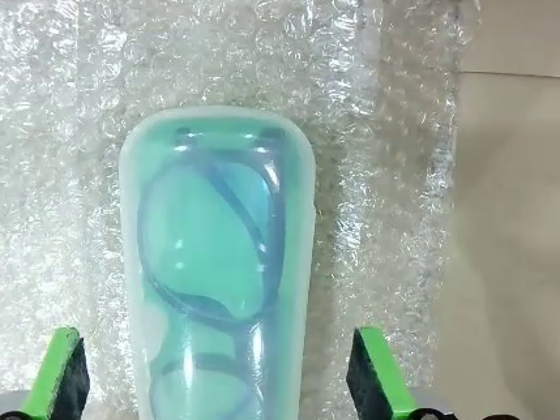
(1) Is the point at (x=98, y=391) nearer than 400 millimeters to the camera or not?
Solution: Yep
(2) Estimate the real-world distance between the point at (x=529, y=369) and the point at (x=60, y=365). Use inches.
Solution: Roughly 5.4 inches
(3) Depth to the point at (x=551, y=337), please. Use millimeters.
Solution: Roughly 119 millimeters
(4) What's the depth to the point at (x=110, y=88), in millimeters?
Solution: Roughly 154 millimeters
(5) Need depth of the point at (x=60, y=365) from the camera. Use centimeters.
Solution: Roughly 11.3 centimeters
